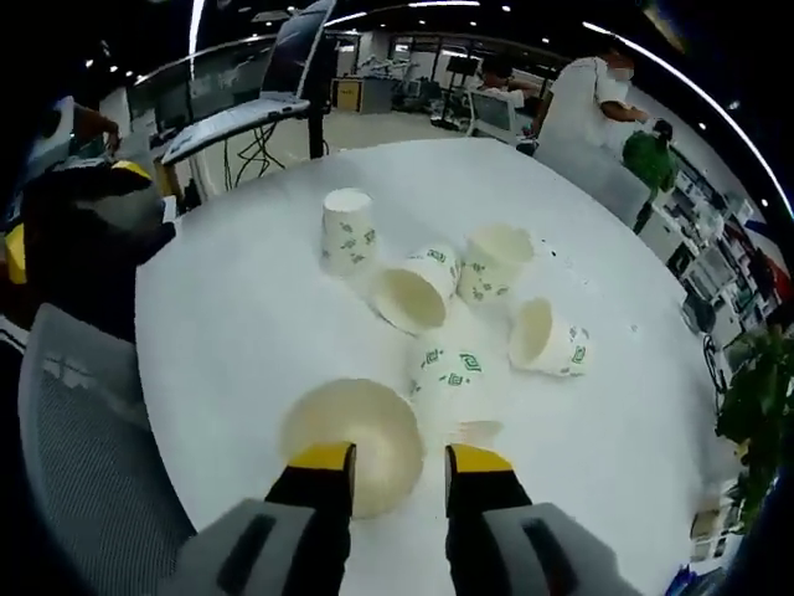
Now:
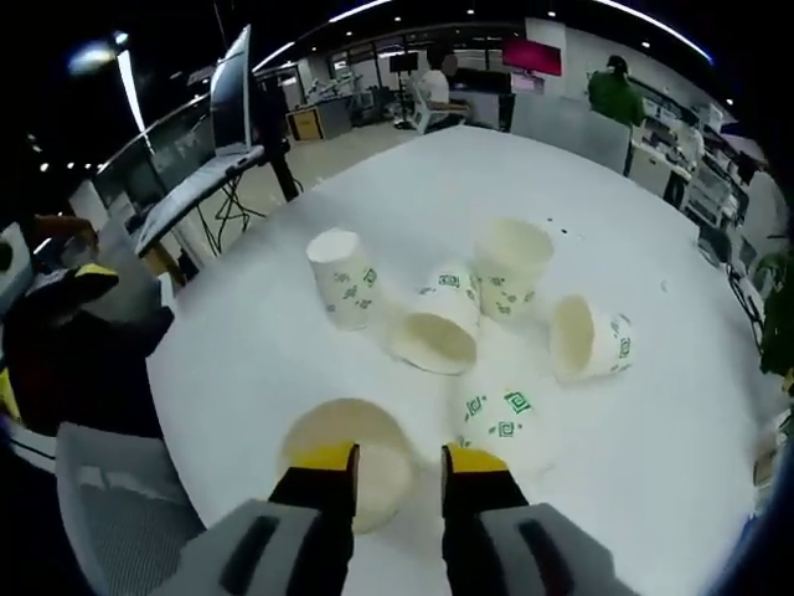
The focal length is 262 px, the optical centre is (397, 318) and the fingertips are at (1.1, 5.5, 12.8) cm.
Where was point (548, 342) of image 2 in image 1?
[509, 334]
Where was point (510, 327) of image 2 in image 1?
[478, 312]
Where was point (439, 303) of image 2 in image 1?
[423, 268]
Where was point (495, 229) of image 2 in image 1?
[489, 228]
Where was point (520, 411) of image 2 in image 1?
[471, 370]
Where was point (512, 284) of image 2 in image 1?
[489, 272]
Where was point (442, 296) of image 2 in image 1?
[427, 263]
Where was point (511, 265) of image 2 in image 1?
[494, 255]
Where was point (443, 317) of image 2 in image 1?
[425, 279]
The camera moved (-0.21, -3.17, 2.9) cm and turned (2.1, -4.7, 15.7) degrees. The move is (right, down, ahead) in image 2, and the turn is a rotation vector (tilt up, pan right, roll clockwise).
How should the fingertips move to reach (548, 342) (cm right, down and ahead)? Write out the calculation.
In image 1: (509, 334)
Lens distortion: too large to triangulate
Depth ≈ 23.4 cm
Right of the camera ≈ 15.3 cm
Down from the camera ≈ 2.4 cm
Offset = (right, down, depth) - fingertips = (15.3, 2.4, 23.4) - (1.1, 5.5, 12.8) = (14.2, -3.1, 10.6) cm
Would the fingertips close on that exact spot? no
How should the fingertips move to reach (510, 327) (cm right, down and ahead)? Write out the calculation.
In image 1: (478, 312)
Lens distortion: small
Without the rotation = (478, 312) rotated by (-2.1, 4.7, -15.7) degrees = (498, 296)
Disparity in y = 296 - 327 = -31 px
Pixels from centre = 296 - 318 = -22 px
Depth = (focal length * move down - pixels from centre * move ahead) / disparity = (262 * (-3.17) - (-22) * 2.9) / (-31) = (-830.54 - (-63.8)) / (-31) = -766.74 / (-31) = 24.7 cm
Right of the camera ≈ 11.3 cm
Down from the camera ≈ 0.9 cm
Offset = (right, down, depth) - fingertips = (11.3, 0.9, 24.7) - (1.1, 5.5, 12.8) = (10.2, -4.6, 11.9) cm
Would the fingertips close on that exact spot? no
